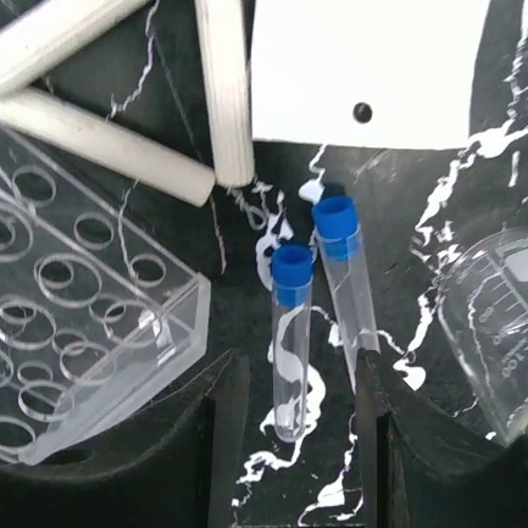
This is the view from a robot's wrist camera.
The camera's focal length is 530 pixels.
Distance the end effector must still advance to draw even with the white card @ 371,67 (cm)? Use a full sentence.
Depth-wise, along the approach, the white card @ 371,67 lies in front of the fingers by 5.0 cm.
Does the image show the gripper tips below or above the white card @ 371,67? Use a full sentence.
In the image, the gripper tips are below the white card @ 371,67.
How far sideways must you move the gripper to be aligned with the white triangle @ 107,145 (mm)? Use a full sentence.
The left-right offset of the white triangle @ 107,145 with respect to the end effector is 48 mm to the left.
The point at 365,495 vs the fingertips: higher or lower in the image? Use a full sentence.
The point at 365,495 is lower in the image.
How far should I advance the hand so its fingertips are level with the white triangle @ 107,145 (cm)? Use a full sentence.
The axial distance from the jaws to the white triangle @ 107,145 is 3.5 cm.
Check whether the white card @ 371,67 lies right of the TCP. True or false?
true
